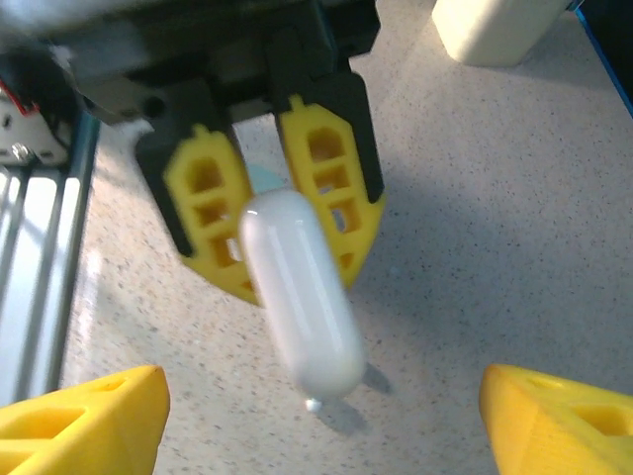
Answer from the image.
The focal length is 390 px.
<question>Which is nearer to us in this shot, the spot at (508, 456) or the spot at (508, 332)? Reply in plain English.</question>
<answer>The spot at (508, 456) is nearer.</answer>
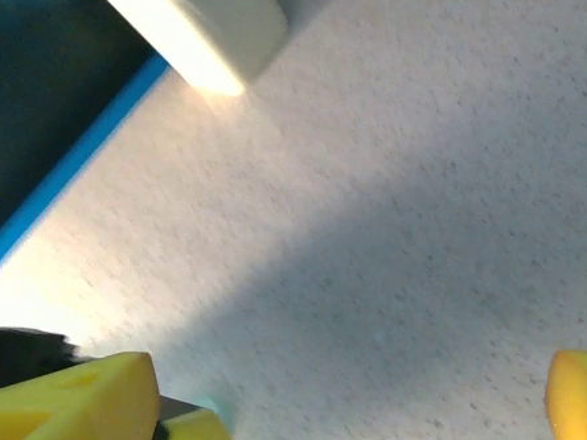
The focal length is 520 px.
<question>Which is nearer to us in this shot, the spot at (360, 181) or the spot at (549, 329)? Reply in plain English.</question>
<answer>The spot at (549, 329) is nearer.</answer>
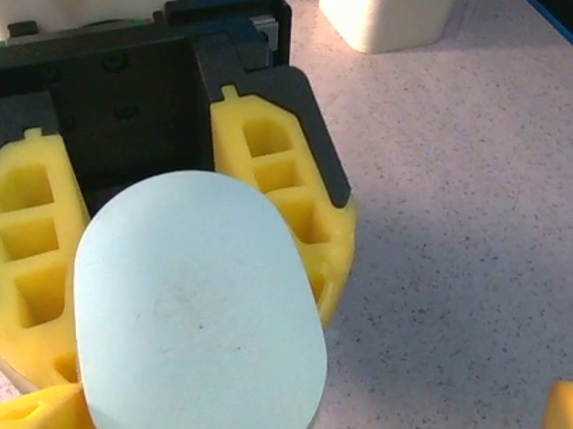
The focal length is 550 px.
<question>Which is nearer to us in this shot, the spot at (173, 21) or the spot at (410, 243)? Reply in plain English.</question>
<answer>The spot at (173, 21) is nearer.</answer>
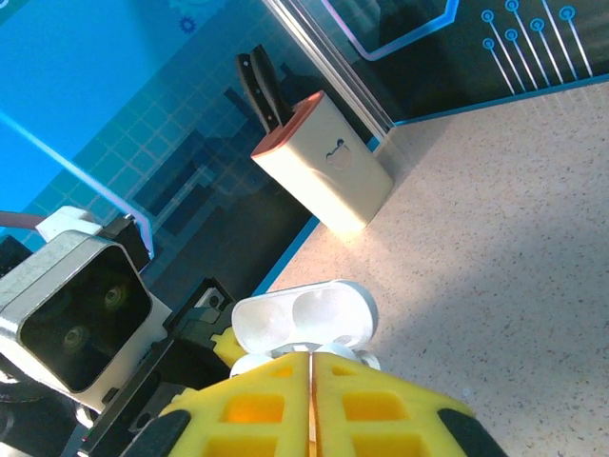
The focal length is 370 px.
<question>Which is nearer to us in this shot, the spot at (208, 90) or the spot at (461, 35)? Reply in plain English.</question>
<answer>The spot at (461, 35) is nearer.</answer>
